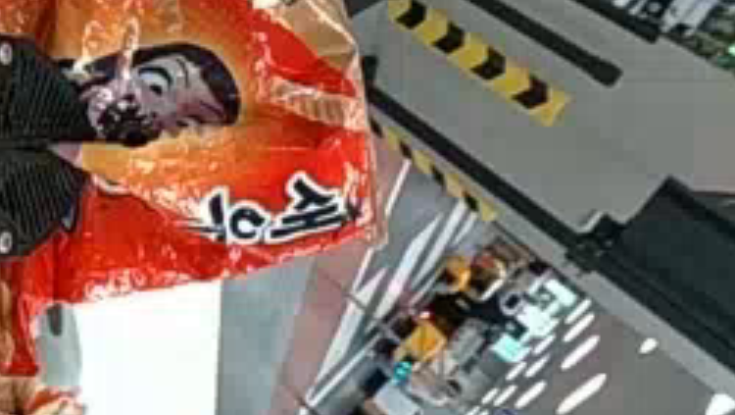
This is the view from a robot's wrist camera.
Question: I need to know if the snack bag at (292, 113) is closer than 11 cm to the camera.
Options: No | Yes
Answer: No

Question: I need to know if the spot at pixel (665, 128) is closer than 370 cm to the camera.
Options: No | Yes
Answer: Yes

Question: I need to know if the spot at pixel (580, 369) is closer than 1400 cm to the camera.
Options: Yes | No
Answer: Yes

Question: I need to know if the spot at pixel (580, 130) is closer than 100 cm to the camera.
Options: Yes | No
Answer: No

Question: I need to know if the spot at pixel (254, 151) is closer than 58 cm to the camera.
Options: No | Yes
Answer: Yes

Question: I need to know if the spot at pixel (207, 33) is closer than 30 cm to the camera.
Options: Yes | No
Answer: Yes

